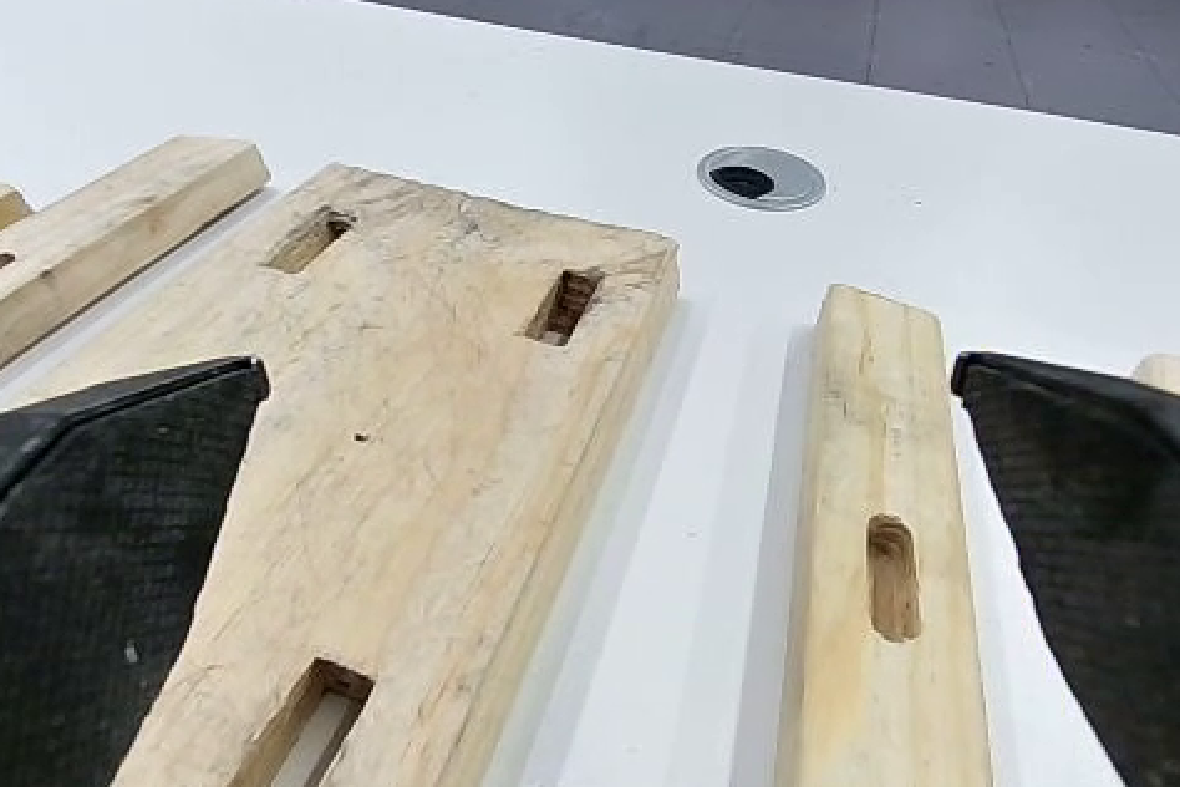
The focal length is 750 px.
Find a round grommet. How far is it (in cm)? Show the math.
Pixel: (758, 178)
Edge pixels: (700, 179), (822, 179)
Size in the image = 822 - 700 = 122 px
Actual size ≈ 5.7 cm
Depth = focal length * actual size / size in the image = 750 * 5.7 / 122 = 35.0 cm
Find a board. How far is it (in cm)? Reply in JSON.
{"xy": [885, 770], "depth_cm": 13.6}
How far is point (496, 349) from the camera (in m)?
0.209
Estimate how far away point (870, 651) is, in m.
0.153
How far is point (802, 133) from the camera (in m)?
0.383
